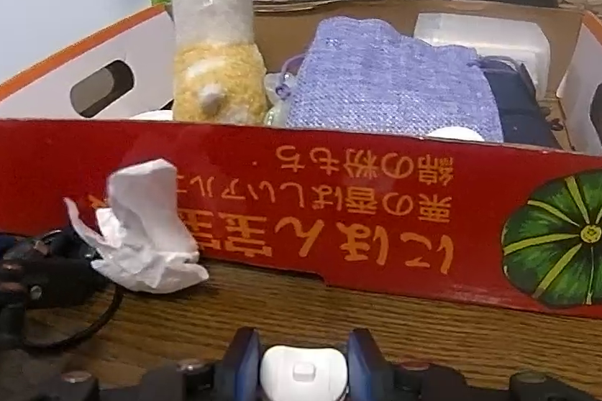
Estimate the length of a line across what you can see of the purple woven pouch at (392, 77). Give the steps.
Actual size ≈ 9.4 cm
Endpoints: (297, 70), (489, 85)
Size in the image = sqrt((489 - 297)^2 + (85 - 70)^2) = 193 px
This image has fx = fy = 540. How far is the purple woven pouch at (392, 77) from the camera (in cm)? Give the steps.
Depth = focal length * actual size / size in the image = 540 * 9.4 / 193 = 26.3 cm
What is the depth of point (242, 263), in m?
0.229
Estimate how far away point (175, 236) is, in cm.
20.1
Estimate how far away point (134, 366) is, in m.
0.185
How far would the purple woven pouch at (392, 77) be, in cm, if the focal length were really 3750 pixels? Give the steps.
Depth = focal length * actual size / size in the image = 3750 * 9.4 / 193 = 182.6 cm
